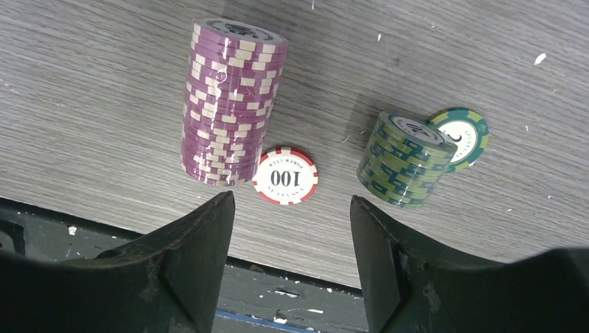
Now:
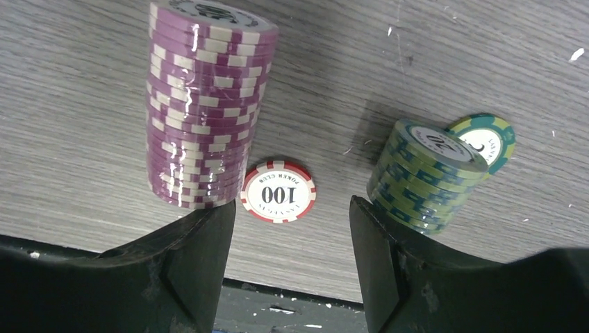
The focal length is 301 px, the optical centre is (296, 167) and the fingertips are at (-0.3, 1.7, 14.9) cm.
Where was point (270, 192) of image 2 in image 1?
[278, 176]
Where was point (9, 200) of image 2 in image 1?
[57, 178]
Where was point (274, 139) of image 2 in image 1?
[283, 128]
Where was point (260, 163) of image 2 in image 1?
[270, 149]
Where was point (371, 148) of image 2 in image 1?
[365, 137]
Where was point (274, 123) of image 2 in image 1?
[283, 114]
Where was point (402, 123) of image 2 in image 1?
[387, 113]
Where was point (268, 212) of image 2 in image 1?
[276, 194]
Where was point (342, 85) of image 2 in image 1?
[340, 82]
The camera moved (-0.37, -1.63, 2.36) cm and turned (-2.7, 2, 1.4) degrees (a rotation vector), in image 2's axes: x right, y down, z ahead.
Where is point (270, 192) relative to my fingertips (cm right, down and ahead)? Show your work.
Same point in image 1: (278, 176)
Lens distortion: small
With the camera's turn undone = (278, 176) rotated by (2.7, -2, -1.4) degrees = (267, 162)
Disparity in y = 162 - 192 = -30 px
Pixels from centre = 162 - 167 = -5 px
Depth = (focal length × move down - pixels from centre × move ahead) / disparity = (301 × (-1.63) - (-5) × 2.36) / (-30) = (-490.63 - (-11.8)) / (-30) = -478.83 / (-30) = 16.0 cm
Right of the camera = (x - centre x) × depth / focal length = (270 - 296) × 16.0 / 301 = -1.4 cm
Down from the camera = (y - centre y) × depth / focal length = (192 - 167) × 16.0 / 301 = 1.3 cm
Offset = (right, down, depth) - fingertips = (-1.4, 1.3, 16.0) - (-0.3, 1.7, 14.9) = (-1.1, -0.4, 1.1) cm
Is that point where the fingertips would close? maybe
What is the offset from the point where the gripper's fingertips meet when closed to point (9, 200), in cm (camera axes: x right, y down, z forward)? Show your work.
Same point in image 1: (57, 178)
Lens distortion: small
With the camera's turn undone = (57, 178) rotated by (2.7, -2, -1.4) degrees = (40, 170)
Disparity in x = 40 - 9 = 31 px
Pixels from centre = 40 - 296 = -256 px
Depth = (focal length × move right - pixels from centre × move ahead) / disparity = (301 × (-0.37) - (-256) × 2.36) / 31 = (-111.37 - (-604.16)) / 31 = 492.79 / 31 = 15.9 cm
Right of the camera ≈ -15.3 cm
Down from the camera ≈ 1.8 cm
Offset = (right, down, depth) - fingertips = (-15.3, 1.8, 15.9) - (-0.3, 1.7, 14.9) = (-15.0, 0.1, 1.0) cm
Is that point where the fingertips would close? no
